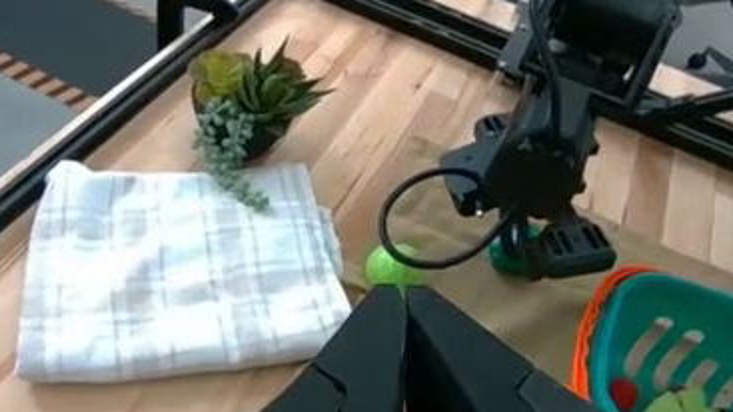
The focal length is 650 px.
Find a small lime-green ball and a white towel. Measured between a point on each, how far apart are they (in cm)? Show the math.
Small lime-green ball: pixel (386, 271), depth ≈ 54.9 cm
White towel: pixel (182, 283), depth ≈ 51.9 cm
Difference across the image ≈ 16.5 cm
Depth difference = 54.9 - 51.9 = 3.0 cm
Distance = sqrt(difference across the image^2 + depth difference^2) = sqrt(16.5^2 + 3.0^2) = 16.8 cm
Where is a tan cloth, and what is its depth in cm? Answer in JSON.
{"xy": [530, 311], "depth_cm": 58.4}
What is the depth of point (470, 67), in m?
0.835
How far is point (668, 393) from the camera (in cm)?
50.1
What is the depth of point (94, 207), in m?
0.544
